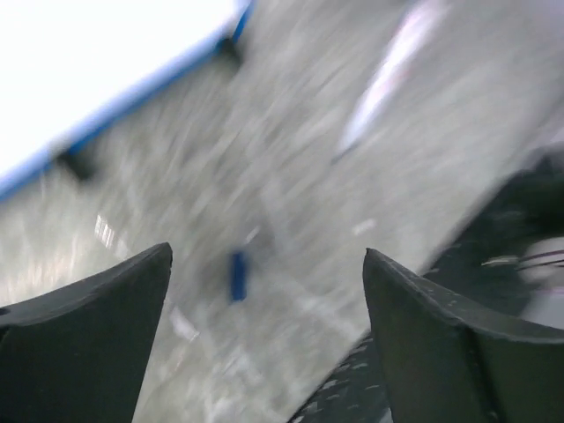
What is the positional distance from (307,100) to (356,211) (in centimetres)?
11.1

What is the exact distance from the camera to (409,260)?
0.331 metres

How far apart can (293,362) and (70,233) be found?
194 mm

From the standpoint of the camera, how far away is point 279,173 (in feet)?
0.976

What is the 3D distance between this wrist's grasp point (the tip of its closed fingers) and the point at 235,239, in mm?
132

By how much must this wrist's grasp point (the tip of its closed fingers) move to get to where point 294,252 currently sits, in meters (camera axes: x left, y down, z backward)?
(-0.018, 0.015, -0.143)

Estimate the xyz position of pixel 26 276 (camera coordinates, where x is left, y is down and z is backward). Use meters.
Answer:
(0.169, 0.042, -0.227)

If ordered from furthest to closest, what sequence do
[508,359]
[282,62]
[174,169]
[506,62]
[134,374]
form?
[506,62] → [282,62] → [174,169] → [134,374] → [508,359]

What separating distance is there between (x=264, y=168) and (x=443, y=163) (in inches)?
7.80

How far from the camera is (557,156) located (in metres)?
0.414

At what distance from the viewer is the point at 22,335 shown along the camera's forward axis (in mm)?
65

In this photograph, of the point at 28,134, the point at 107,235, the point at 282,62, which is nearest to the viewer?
the point at 28,134

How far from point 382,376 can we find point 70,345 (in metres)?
0.287

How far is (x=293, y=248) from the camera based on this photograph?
292 millimetres

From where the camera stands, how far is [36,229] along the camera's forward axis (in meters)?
0.232

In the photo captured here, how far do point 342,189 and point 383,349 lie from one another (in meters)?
0.211

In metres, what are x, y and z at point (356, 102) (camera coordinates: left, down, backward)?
(-0.073, -0.108, -0.334)

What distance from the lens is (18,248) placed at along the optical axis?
8.95 inches

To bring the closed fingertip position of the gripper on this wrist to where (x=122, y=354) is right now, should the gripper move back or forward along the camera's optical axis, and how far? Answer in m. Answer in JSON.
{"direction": "back", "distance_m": 0.044}

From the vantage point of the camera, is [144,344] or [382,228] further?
[382,228]

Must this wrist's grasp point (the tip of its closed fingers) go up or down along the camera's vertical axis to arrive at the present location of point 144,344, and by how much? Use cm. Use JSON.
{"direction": "down", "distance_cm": 2.8}

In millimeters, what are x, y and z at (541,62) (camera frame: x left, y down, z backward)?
(-337, -196, -441)

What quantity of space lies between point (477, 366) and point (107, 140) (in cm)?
26.6

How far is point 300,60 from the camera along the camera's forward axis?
12.56 inches

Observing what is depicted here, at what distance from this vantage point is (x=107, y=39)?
217 mm

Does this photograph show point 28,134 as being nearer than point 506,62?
Yes

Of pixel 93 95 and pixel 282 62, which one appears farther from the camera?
pixel 282 62
